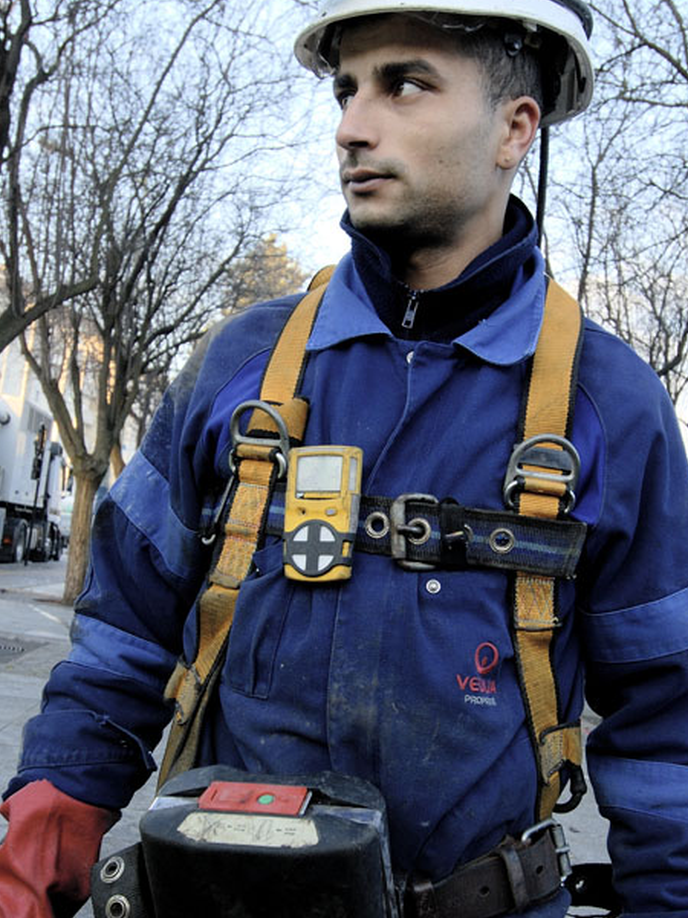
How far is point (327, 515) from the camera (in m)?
1.438
